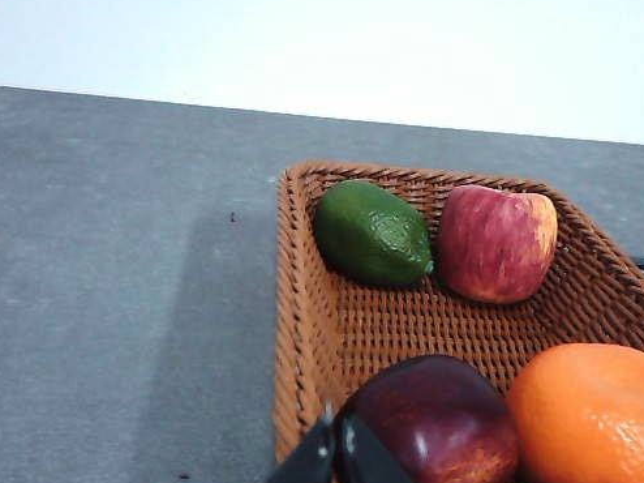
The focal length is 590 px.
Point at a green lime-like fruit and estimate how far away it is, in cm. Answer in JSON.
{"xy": [372, 235], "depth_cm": 34.8}
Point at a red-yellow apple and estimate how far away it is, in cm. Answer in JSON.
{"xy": [497, 235], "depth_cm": 33.5}
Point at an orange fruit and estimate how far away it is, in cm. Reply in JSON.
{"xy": [615, 430], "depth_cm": 21.1}
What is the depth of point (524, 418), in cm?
23.2
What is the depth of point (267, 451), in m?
0.270
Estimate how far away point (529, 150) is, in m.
0.695
